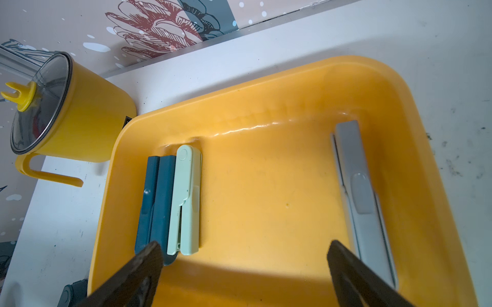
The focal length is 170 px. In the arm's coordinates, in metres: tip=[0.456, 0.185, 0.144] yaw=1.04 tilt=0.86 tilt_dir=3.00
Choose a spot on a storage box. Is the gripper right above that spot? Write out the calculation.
Storage box: pixel (293, 87)
Spot straight below the gripper: (288, 230)
Offset right in the image ≈ 0.026 m
Offset up in the image ≈ 0.136 m
Image right, in the arm's axes = (cos(yaw), sin(yaw)) = (cos(1.04), sin(1.04)) = (0.506, 0.862)
Image up, in the arm's axes = (-sin(yaw), cos(yaw)) = (-0.862, 0.506)
Move = offset right × image right + offset up × image up = 0.026 × (0.506, 0.862) + 0.136 × (-0.862, 0.506) = (-0.104, 0.091) m
Goal = tip + move = (0.456, 0.185) + (-0.104, 0.091) = (0.352, 0.276) m
Distance to move = √((-0.104)² + 0.091²) = 0.138 m
Lined up (within 0.02 m)? 0.138 ≥ 0.02, so no
